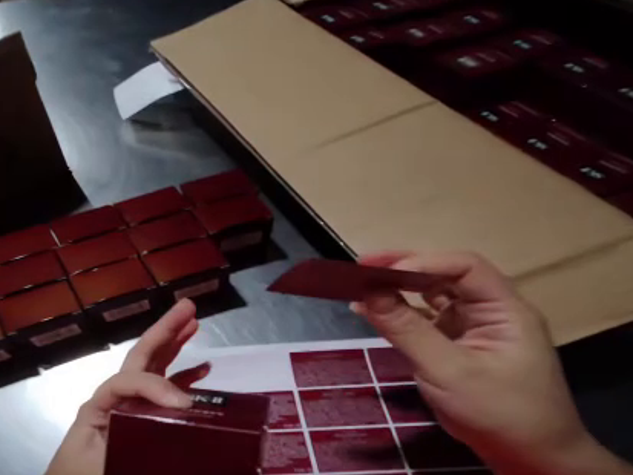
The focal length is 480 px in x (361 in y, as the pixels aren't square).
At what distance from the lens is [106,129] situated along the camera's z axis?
623 millimetres

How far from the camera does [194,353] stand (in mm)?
376

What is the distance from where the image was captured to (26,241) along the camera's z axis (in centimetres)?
37.4

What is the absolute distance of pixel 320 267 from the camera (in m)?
0.23

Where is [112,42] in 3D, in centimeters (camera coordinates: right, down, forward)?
(-31.3, -40.6, 76.9)

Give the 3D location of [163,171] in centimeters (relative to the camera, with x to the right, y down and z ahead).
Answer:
(-17.5, -10.6, 57.3)

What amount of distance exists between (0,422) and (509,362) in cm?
33.9

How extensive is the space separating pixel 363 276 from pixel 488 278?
50 mm

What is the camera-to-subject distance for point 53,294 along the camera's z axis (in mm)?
336

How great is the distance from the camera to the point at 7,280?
1.112 feet

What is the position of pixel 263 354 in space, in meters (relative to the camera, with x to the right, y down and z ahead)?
(-0.038, 0.123, 0.386)

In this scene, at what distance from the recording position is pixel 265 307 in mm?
432

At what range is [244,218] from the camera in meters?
0.43

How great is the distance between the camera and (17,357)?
0.33 m
